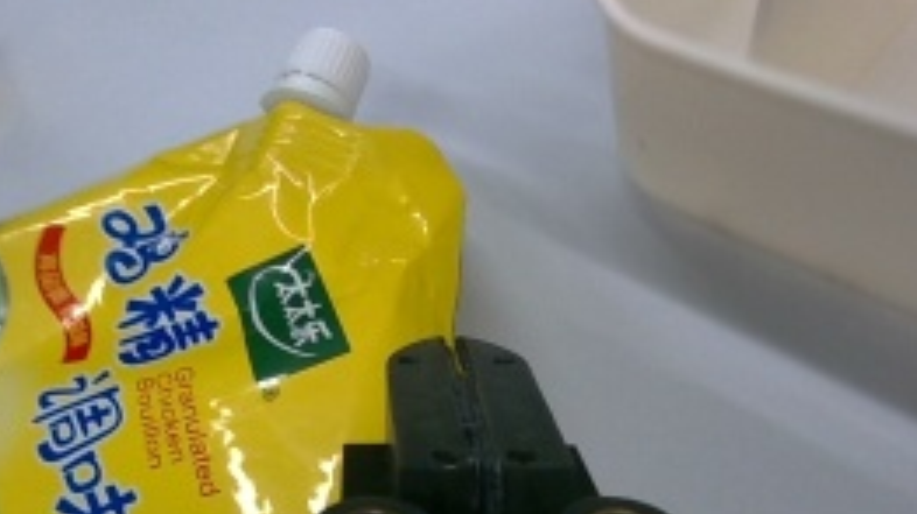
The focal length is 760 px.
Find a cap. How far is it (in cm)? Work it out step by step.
Pixel: (327, 75)
Opposite edges: (289, 66), (365, 77)
Size in pixels = sqrt((365 - 289)**2 + (77 - 66)**2) = 77 px
Actual size ~ 1.9 cm
Depth = focal length * actual size / size in pixels = 760 * 1.9 / 77 = 18.8 cm
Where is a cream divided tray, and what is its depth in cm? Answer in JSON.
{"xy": [873, 78], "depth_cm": 17.2}
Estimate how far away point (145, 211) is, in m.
0.176
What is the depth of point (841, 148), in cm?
11.6
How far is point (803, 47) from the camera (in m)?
0.137
